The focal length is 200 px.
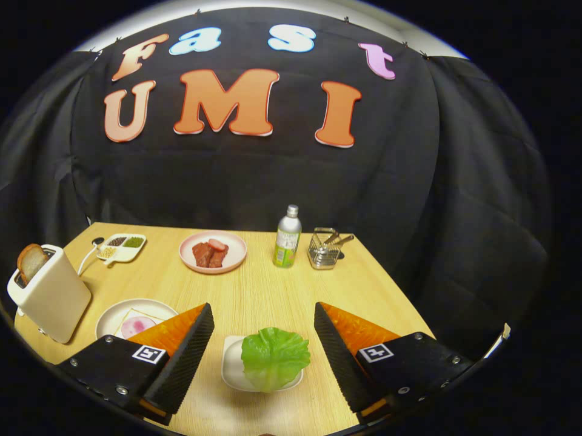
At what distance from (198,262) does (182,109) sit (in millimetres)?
652

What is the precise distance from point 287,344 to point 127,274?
476 millimetres

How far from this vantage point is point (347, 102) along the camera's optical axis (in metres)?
0.653

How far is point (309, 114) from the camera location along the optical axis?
0.662 meters

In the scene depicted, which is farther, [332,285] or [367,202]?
[367,202]

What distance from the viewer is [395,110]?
0.673m

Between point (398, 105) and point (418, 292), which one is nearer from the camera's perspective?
point (398, 105)

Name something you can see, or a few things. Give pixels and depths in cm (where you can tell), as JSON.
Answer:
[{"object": "small divided dish", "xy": [122, 247], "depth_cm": 47.1}, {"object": "browned slice", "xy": [31, 261]}, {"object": "small white tray", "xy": [231, 369], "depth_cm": 23.3}, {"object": "wire basket", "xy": [324, 249]}, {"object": "round white plate", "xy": [114, 318], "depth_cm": 23.7}, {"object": "wooden table", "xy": [260, 303], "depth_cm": 42.2}]

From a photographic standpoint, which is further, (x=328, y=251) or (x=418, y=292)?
(x=418, y=292)

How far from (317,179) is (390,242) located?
0.506 m

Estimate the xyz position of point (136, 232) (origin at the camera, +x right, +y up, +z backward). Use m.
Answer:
(-0.608, -0.059, -0.612)

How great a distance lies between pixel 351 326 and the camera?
0.100 meters

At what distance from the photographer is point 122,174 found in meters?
0.663

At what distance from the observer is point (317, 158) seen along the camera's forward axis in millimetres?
740

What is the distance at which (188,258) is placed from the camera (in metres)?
0.523

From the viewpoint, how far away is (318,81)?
60.4 centimetres

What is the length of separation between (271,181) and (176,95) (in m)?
0.581

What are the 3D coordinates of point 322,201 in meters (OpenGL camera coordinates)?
(0.133, 0.077, -0.817)
